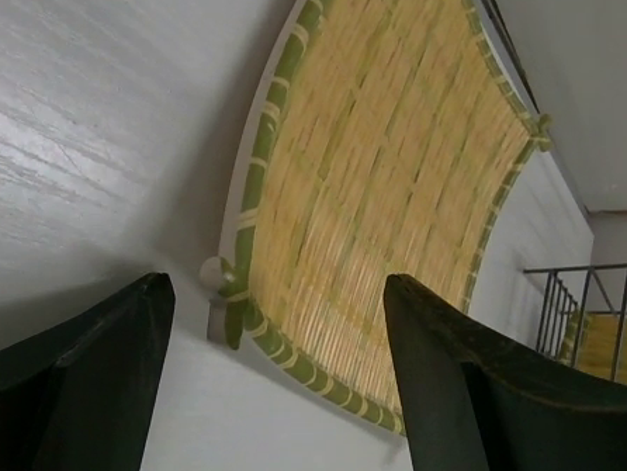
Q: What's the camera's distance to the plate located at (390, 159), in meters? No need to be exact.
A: 0.24
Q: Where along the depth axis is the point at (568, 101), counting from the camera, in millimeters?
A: 489
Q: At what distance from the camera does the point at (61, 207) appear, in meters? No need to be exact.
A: 0.13
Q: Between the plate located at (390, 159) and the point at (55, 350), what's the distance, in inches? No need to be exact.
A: 7
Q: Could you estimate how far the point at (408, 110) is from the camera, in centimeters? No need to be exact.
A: 25
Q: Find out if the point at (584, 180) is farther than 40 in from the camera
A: Nope
